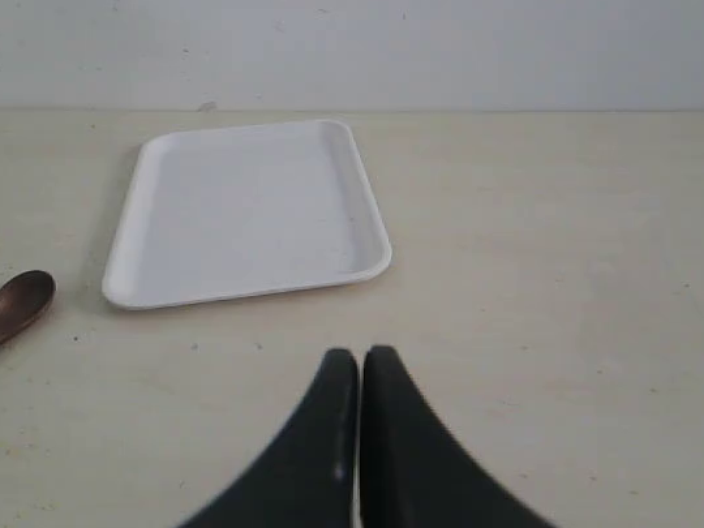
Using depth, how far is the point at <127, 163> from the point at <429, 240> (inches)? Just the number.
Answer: 11.8
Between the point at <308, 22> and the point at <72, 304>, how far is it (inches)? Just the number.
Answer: 13.8
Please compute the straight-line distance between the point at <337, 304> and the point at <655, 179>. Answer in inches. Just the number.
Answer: 12.0
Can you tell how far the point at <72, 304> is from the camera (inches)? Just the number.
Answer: 17.2
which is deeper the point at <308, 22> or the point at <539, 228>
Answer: point at <308, 22>
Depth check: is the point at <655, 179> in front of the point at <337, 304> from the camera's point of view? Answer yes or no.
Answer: no
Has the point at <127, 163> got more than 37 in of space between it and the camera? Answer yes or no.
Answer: no
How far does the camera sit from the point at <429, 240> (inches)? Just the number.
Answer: 18.9
